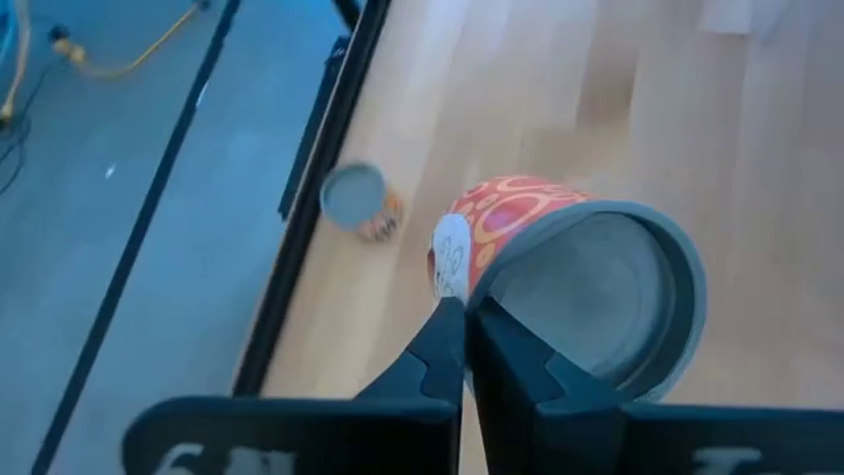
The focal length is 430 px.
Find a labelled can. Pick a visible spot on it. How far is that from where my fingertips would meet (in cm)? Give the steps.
Where the fingertips would meet: at (465, 316), depth: about 11.0 cm
Labelled can: at (361, 205), depth: about 39.3 cm
Ahead = object depth - fingertip depth = 39.3 - 11.0 = 28.3 cm
Right of the fingertips: about -6.9 cm
Down from the fingertips: about -5.3 cm
Distance = sqrt(ahead^2 + right^2 + down^2) = sqrt(28.3^2 + (-6.9)^2 + (-5.3)^2) = 29.6 cm
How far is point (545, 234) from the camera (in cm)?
10.4
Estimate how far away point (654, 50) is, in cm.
42.5
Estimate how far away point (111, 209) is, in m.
1.652
